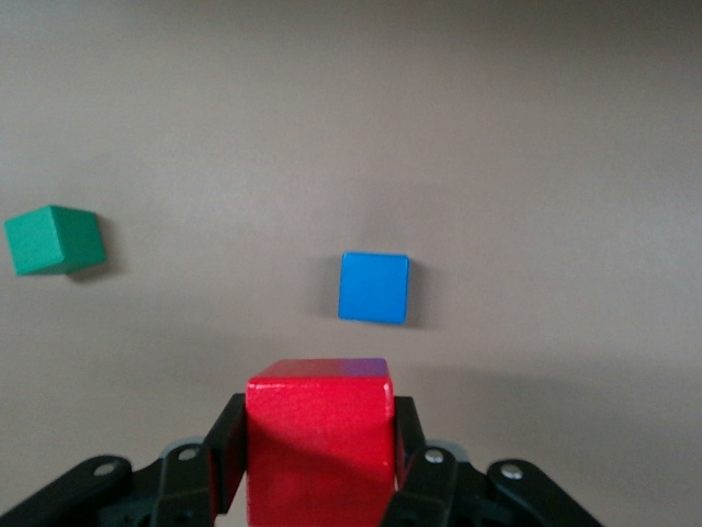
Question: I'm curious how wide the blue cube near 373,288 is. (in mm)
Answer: 49 mm

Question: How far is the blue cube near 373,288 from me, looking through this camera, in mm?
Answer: 299 mm

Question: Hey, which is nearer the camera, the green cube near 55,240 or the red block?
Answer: the red block

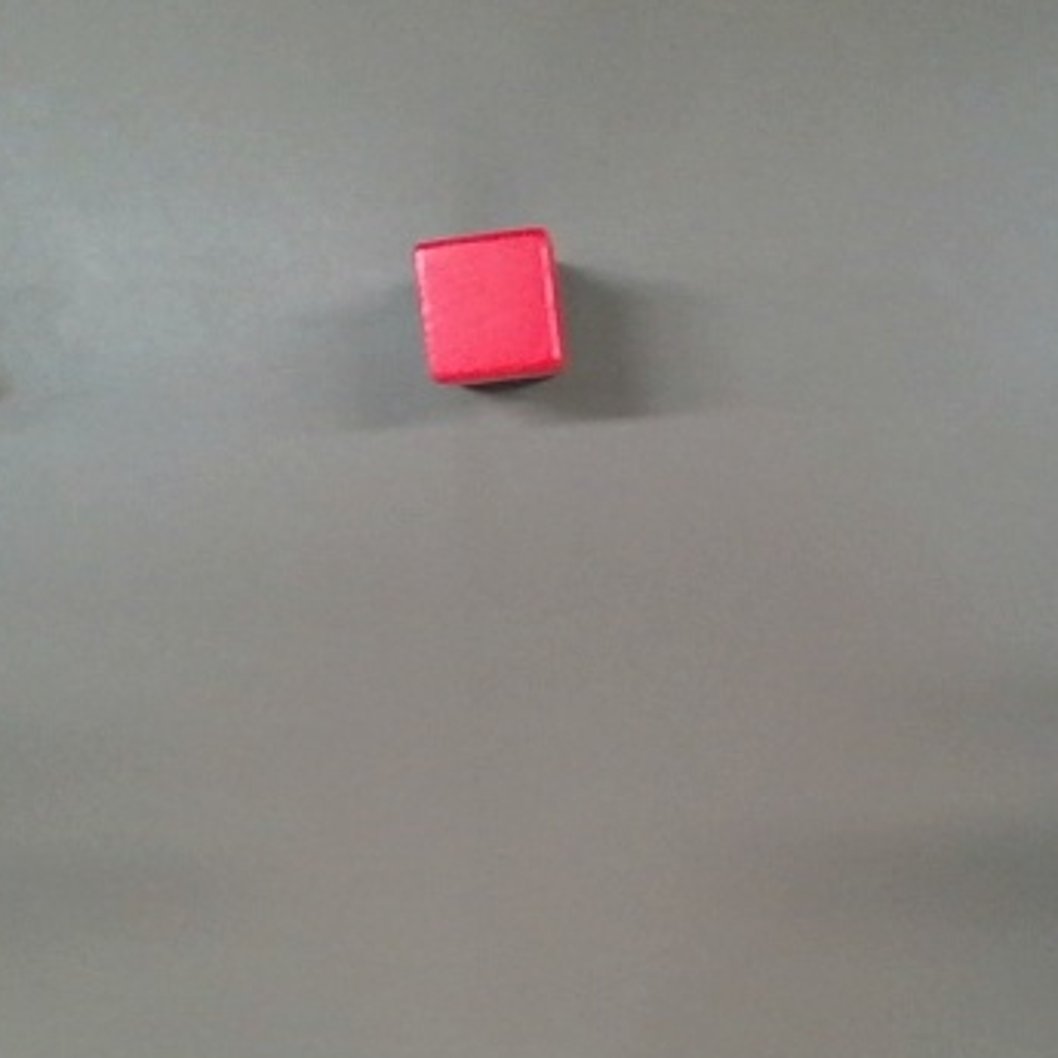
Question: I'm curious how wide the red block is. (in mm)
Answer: 55 mm

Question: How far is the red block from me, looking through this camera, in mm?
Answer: 450 mm

